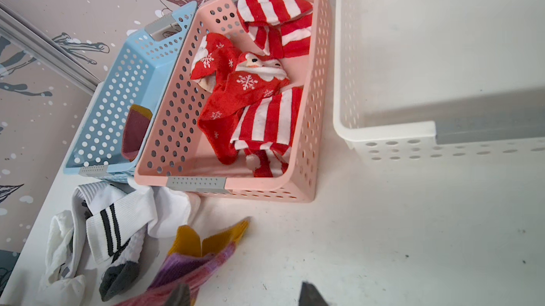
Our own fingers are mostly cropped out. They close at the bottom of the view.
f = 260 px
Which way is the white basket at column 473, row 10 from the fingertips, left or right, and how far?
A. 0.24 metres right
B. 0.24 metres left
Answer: A
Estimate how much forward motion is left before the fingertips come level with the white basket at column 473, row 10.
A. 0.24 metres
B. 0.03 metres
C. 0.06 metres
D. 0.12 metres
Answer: A
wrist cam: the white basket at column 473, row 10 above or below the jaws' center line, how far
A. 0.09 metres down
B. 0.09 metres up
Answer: B
